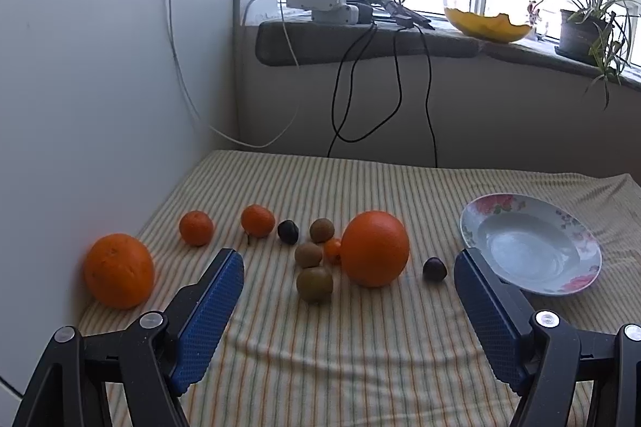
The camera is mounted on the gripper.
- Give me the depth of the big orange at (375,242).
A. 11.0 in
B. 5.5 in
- A.
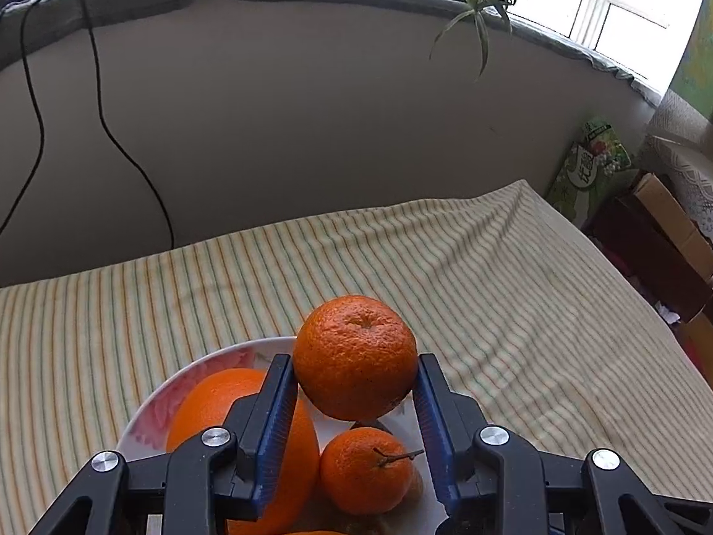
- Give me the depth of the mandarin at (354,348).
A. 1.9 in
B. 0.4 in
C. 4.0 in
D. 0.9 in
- C.
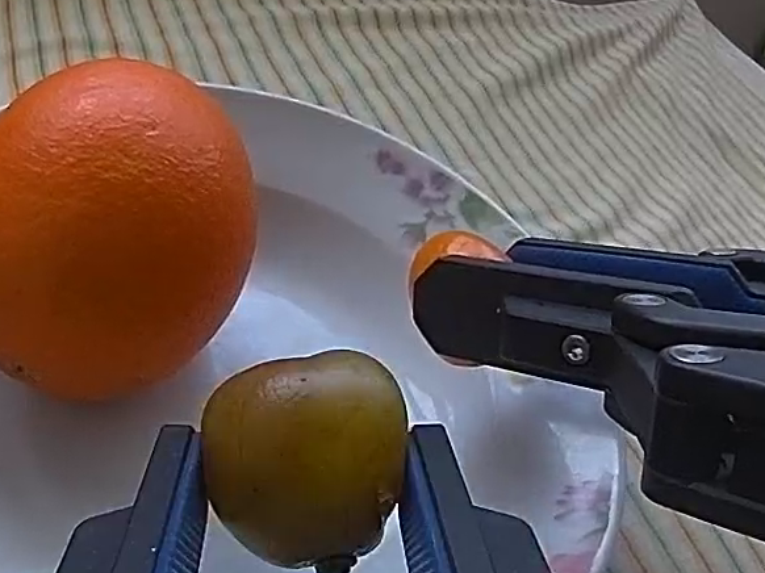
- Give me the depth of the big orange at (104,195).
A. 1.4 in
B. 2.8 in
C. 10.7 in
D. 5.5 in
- D.
